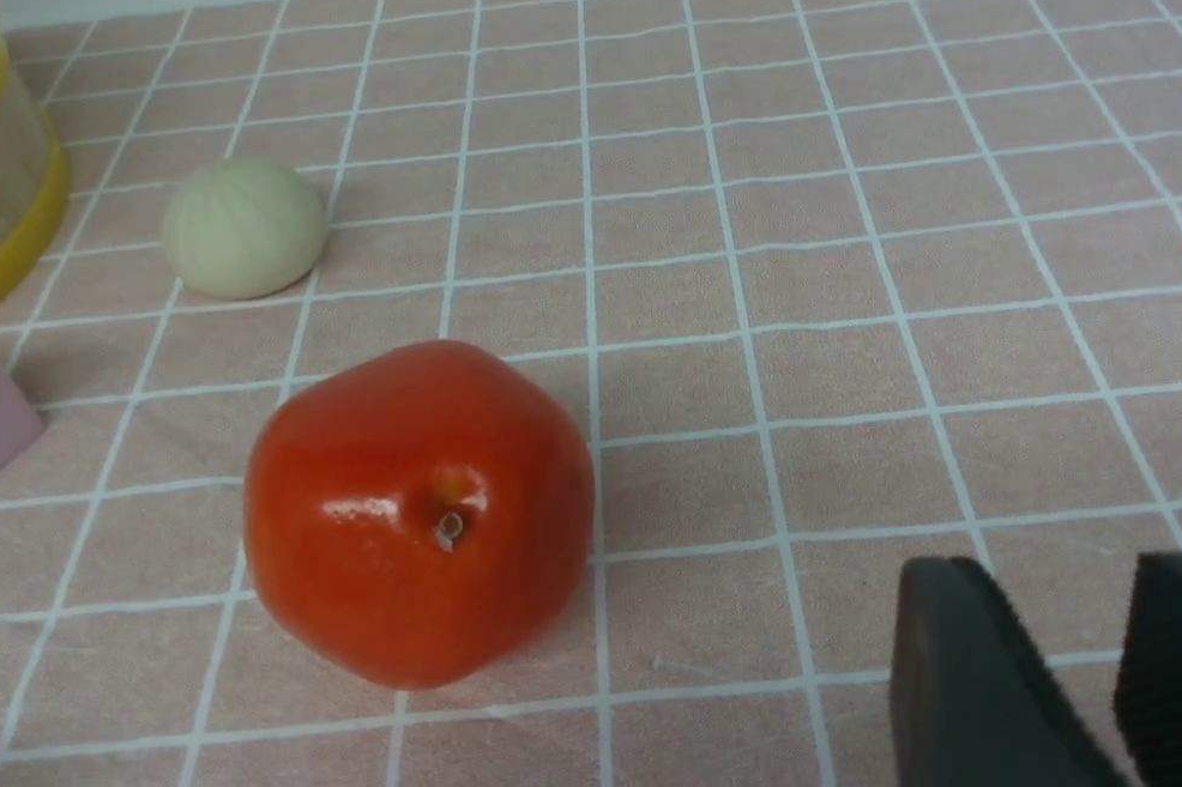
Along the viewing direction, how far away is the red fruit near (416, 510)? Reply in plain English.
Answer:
Roughly 9 in.
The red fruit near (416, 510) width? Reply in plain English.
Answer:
3 in, roughly.
